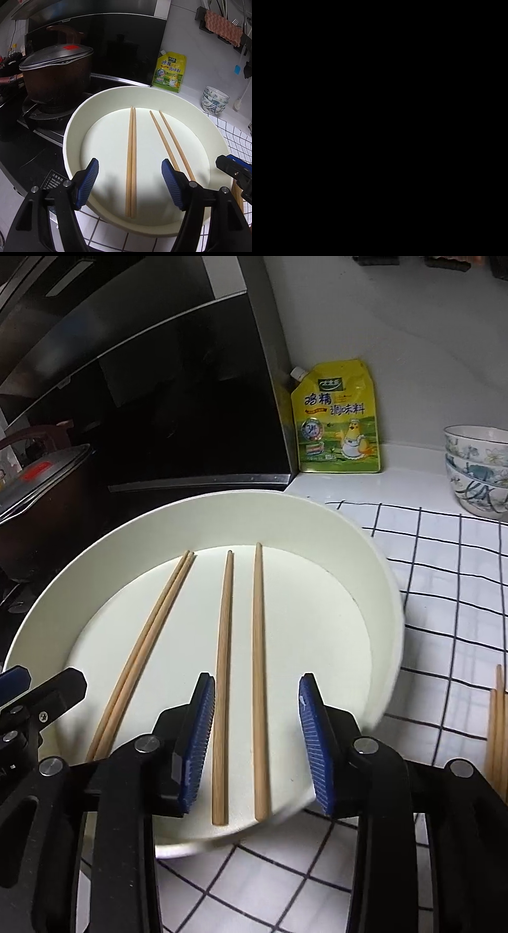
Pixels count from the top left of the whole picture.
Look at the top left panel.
### Which one is farther, camera-wise: the white tray at <76, 124> or the point at <207, 77>?
[A] the point at <207, 77> [B] the white tray at <76, 124>
A

### How far do you reckon the point at <44, 123> is from the white tray at <76, 124>?
[A] 4.7 in [B] 9.2 in
A

### I need to know which is nearer the camera, the point at <60, 111> or the point at <66, 68>.
[A] the point at <60, 111> [B] the point at <66, 68>
B

### Need depth of the point at <106, 207> from the camera.
[A] 2.4 in [B] 5.2 in
B

### Which is the far one, the point at <190, 173> or the point at <44, 123>?
[A] the point at <44, 123> [B] the point at <190, 173>
A

